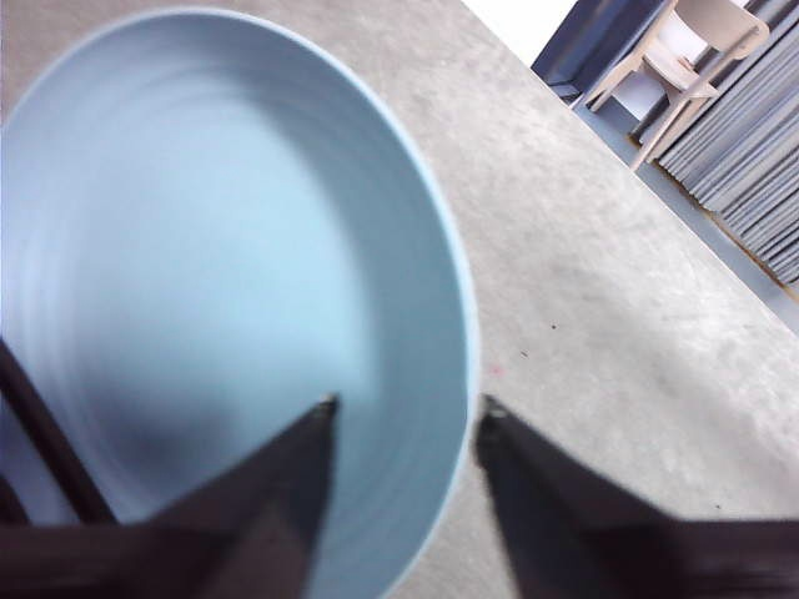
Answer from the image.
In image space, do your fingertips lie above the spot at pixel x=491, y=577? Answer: Yep
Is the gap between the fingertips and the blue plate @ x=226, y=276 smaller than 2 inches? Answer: Nope
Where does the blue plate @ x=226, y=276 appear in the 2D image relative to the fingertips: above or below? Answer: Above
